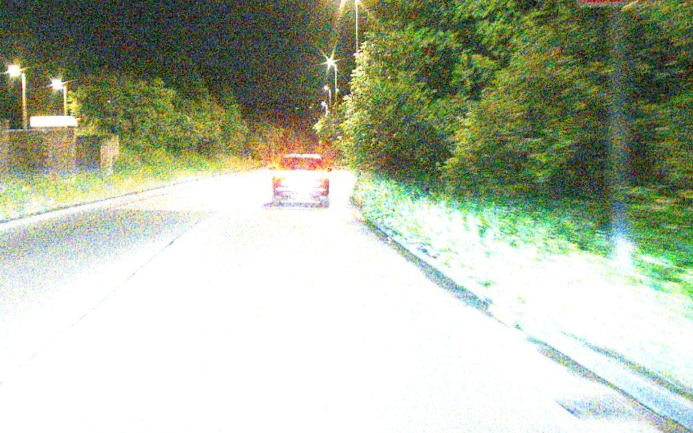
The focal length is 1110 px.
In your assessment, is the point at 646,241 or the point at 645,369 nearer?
the point at 645,369

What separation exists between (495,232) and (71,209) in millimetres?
17890

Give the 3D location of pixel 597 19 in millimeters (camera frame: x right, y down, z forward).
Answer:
(2709, -2033, 12183)

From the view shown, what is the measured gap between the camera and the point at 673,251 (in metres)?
8.99

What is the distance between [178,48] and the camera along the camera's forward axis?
73663mm

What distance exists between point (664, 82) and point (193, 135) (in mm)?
53189

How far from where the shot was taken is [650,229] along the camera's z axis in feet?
30.9

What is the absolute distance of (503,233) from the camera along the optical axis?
1443 cm

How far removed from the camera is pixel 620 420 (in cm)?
685

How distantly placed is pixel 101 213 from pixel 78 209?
0.85 metres

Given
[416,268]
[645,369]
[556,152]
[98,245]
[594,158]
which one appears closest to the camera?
[645,369]

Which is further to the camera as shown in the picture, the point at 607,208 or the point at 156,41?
the point at 156,41

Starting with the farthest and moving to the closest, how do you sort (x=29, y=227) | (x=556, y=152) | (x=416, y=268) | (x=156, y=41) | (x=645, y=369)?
1. (x=156, y=41)
2. (x=29, y=227)
3. (x=416, y=268)
4. (x=556, y=152)
5. (x=645, y=369)

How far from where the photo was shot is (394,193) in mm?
23203

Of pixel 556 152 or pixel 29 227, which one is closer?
pixel 556 152

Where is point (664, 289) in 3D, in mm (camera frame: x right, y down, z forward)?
(2490, 545, 9015)

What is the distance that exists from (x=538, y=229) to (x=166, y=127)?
134 ft

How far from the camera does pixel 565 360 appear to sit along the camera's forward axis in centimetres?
872

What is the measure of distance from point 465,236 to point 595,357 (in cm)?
561

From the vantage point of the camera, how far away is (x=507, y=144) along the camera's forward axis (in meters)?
12.1

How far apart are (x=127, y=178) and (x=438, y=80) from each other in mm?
21774

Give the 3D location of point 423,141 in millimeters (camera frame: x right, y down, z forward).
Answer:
(1334, -1266, 19585)

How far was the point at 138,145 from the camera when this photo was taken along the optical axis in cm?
5285
